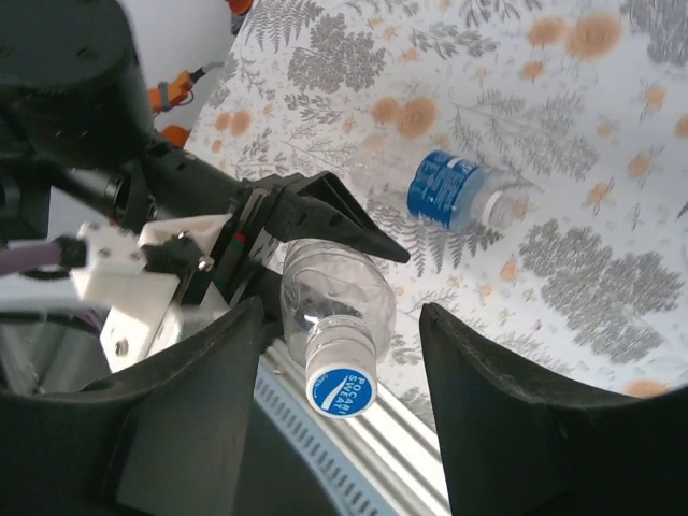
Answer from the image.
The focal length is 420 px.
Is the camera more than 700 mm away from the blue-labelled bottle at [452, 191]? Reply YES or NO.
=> NO
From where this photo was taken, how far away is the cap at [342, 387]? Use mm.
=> 173
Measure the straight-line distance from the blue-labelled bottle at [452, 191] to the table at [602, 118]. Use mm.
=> 144
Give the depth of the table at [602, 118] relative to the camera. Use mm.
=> 359
